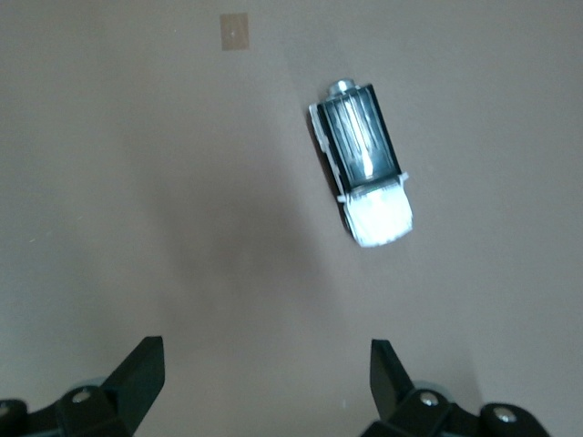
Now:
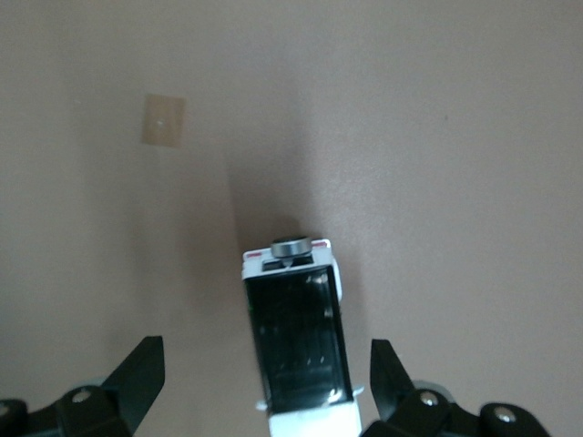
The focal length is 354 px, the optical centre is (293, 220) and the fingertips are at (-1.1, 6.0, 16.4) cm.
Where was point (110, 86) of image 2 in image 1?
[194, 14]
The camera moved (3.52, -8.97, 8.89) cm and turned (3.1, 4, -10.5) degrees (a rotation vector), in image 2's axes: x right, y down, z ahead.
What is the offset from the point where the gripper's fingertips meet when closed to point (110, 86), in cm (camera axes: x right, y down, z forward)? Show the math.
In image 1: (194, 14)
Lens distortion: small
Without the rotation = (194, 14) rotated by (-3.1, -4, 10.5) degrees = (208, 19)
Disparity in x = 208 - 110 = 98 px
Pixels from centre = 208 - 293 = -85 px
Depth = (focal length * move right - pixels from centre * move ahead) / disparity = (354 * 3.52 - (-85) * 8.89) / 98 = (1246.08 - (-755.65)) / 98 = 2001.73 / 98 = 20.4 cm
Right of the camera ~ -10.6 cm
Down from the camera ~ -7.9 cm
Offset = (right, down, depth) - fingertips = (-10.6, -7.9, 20.4) - (-1.1, 6.0, 16.4) = (-9.5, -13.9, 4.0) cm
If I closed now, would that point be between the fingertips? no
